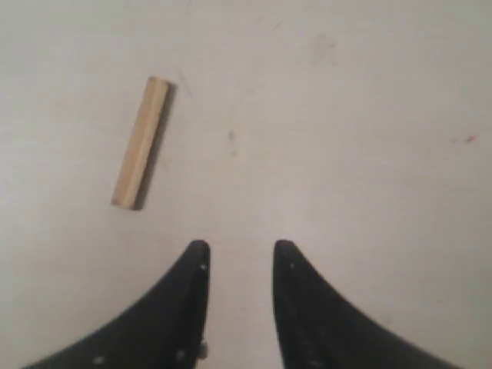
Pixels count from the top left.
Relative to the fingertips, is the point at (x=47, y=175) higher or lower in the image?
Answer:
Higher
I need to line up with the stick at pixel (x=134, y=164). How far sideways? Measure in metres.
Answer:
0.083 metres to the left
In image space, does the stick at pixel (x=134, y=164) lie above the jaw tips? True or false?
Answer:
True
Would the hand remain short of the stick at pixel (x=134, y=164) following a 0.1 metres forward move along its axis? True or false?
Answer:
True
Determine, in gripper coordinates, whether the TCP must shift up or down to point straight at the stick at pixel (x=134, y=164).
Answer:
Down
